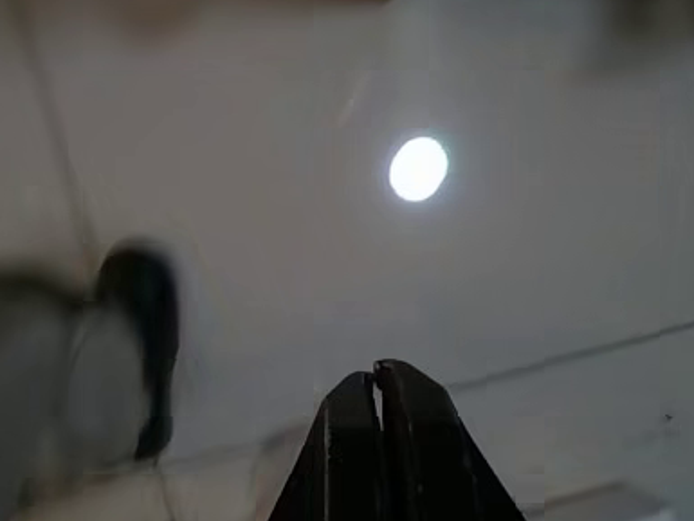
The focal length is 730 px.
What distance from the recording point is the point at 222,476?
657 mm

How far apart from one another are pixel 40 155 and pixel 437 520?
24.80 inches

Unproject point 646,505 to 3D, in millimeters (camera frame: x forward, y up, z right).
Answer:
(681, -226, 275)

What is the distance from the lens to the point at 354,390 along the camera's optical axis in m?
0.10

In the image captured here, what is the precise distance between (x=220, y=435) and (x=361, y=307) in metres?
0.17

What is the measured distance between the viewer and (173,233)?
0.65 metres

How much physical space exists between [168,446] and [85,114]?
305 mm

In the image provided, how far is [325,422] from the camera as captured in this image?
8.9 centimetres

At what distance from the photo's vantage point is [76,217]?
63.4 centimetres

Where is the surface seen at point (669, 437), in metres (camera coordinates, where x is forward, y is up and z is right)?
(0.702, -0.167, 0.305)

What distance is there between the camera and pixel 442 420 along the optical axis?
89 mm

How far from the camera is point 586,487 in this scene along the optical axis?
69.3 centimetres

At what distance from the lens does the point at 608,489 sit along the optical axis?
698mm

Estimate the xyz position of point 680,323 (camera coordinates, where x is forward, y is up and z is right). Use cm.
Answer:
(70.7, -6.0, 31.7)

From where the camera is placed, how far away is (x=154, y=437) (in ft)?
2.02

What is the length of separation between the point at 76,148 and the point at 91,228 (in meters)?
0.07
